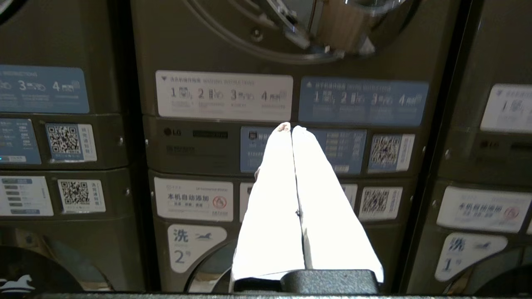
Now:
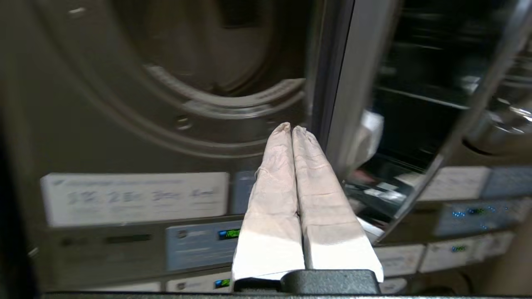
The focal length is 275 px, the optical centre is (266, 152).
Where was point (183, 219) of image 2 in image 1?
[254, 121]
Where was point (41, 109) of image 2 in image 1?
[157, 17]
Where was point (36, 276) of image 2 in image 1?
[147, 162]
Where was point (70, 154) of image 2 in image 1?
[173, 54]
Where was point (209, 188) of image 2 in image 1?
[277, 91]
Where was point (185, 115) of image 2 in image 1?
[257, 27]
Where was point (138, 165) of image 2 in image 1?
[219, 66]
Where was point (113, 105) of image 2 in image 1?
[203, 15]
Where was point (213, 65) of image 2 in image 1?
out of view
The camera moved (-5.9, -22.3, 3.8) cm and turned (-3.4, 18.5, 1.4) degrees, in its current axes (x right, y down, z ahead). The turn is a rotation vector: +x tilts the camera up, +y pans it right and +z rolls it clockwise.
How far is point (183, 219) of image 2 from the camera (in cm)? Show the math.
Match in image 1: (254, 121)
Lens distortion: small
Corrected for the turn = (254, 121) rotated by (3.4, -18.5, -1.4) degrees = (159, 103)
Parallax in y = 103 - 219 = -116 px
Pixels from centre = 103 - 152 = -49 px
Depth = (focal length * move down - pixels from centre * move ahead) / parallax = (275 * (-22.3) - (-49) * 3.8) / (-116) = (-6132.5 - (-186.2)) / (-116) = -5946.3 / (-116) = 51.3 cm
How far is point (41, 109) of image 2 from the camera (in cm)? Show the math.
Match in image 1: (157, 17)
Lens distortion: small
Corrected for the turn = (157, 17) rotated by (3.4, -18.5, -1.4) degrees = (22, -33)
Parallax in y = -33 - 109 = -142 px
Pixels from centre = -33 - 152 = -185 px
Depth = (focal length * move down - pixels from centre * move ahead) / parallax = (275 * (-22.3) - (-185) * 3.8) / (-142) = (-6132.5 - (-703)) / (-142) = -5429.5 / (-142) = 38.2 cm
